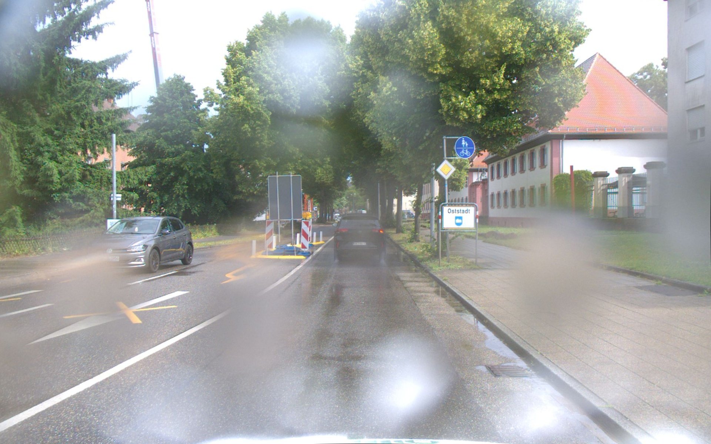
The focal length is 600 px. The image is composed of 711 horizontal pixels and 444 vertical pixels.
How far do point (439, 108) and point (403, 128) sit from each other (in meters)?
1.45

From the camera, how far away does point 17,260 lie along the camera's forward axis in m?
19.4

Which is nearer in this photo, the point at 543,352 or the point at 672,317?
the point at 543,352

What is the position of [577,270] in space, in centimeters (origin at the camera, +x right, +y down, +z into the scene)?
(520, 119, 1438)

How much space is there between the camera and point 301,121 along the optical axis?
131 ft

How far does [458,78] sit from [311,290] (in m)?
9.66

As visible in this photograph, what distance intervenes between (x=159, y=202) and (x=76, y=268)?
107 ft

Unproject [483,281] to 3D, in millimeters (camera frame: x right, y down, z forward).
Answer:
(2693, 1319, 13212)

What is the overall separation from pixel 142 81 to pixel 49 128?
480 cm

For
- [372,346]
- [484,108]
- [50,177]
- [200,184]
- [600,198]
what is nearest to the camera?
[372,346]

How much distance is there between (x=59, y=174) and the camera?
26599 mm

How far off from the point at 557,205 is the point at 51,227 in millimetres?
35186

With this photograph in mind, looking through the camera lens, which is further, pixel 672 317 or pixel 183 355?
pixel 672 317

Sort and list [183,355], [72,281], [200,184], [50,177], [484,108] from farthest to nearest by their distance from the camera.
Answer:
[200,184] → [50,177] → [484,108] → [72,281] → [183,355]

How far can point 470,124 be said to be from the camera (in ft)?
56.4

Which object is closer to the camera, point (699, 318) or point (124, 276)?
point (699, 318)

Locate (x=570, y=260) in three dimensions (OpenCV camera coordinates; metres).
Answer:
(6.00, 1.15, 17.18)

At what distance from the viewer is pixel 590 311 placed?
9.00 metres

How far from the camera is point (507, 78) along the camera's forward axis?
62.7 feet

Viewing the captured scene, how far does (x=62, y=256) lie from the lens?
66.7ft

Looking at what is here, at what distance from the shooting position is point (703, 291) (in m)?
10.5

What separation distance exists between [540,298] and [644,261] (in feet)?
17.8

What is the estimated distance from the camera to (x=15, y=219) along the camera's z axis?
24.8 meters
